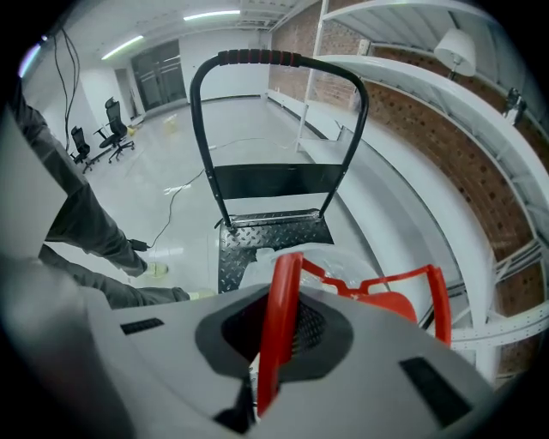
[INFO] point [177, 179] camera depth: 111.2 centimetres.
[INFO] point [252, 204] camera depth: 101.5 centimetres.
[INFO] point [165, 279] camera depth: 64.6 centimetres.
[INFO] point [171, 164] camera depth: 124.7 centimetres.
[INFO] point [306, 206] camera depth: 105.9 centimetres.
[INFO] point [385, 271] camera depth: 65.3 centimetres.
